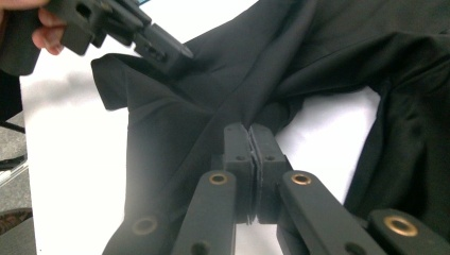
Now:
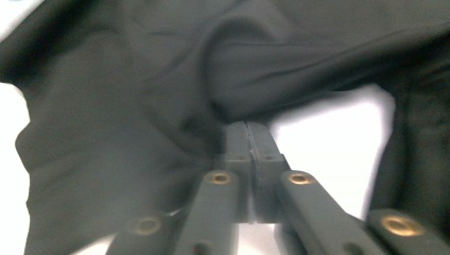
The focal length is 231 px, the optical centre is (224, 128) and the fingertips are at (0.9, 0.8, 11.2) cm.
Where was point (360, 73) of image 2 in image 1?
[349, 72]
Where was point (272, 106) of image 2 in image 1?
[281, 108]
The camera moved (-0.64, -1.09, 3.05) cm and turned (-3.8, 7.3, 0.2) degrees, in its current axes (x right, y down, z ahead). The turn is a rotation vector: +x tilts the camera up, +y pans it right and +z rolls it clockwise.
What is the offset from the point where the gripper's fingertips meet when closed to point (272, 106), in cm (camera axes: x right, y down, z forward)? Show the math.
Same point in image 1: (281, 108)
Lens distortion: small
Without the rotation = (281, 108) rotated by (3.8, -7.3, -0.2) degrees = (251, 93)
Parallax in x = 251 − 272 = -21 px
Pixels from centre = 251 − 224 = 27 px
Depth = (focal length × move right − pixels from centre × move ahead) / parallax = (231 × (-0.64) − 27 × 3.05) / (-21) = (-147.84 − 82.35) / (-21) = -230.19 / (-21) = 11.0 cm
Right of the camera = (x − centre x) × depth / focal length = (272 − 224) × 11.0 / 231 = 2.3 cm
Down from the camera = (y − centre y) × depth / focal length = (106 − 128) × 11.0 / 231 = -1.0 cm
Offset = (right, down, depth) − fingertips = (2.3, -1.0, 11.0) − (0.9, 0.8, 11.2) = (1.4, -1.8, -0.2) cm
Between the fingers? no
